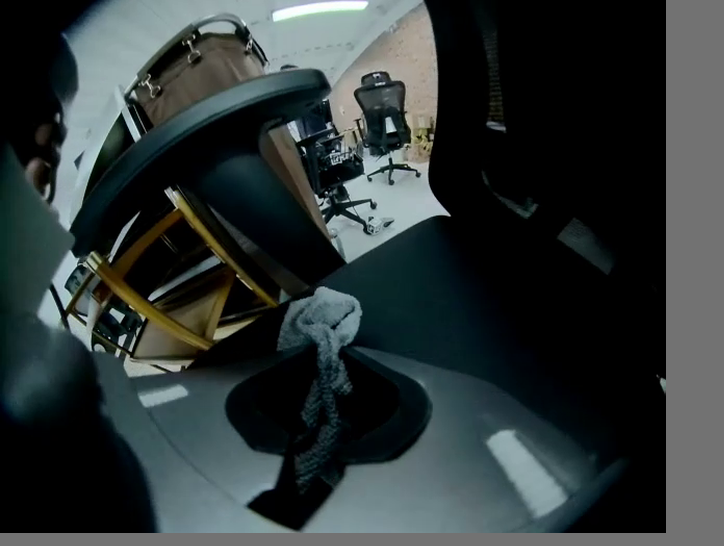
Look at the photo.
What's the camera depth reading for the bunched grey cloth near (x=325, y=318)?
0.11m
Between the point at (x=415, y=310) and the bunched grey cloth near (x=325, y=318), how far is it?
0.07m
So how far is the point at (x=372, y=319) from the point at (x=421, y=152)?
2.91m
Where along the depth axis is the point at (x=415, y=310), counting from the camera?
0.12m
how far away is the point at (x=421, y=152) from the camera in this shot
1.95m
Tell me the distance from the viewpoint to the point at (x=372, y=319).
0.12m
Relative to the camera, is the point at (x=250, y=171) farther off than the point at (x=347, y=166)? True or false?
False
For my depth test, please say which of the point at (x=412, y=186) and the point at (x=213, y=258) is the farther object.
The point at (x=412, y=186)
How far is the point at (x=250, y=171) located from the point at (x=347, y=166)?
0.89m
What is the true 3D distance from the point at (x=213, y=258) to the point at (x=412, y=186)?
1.85m
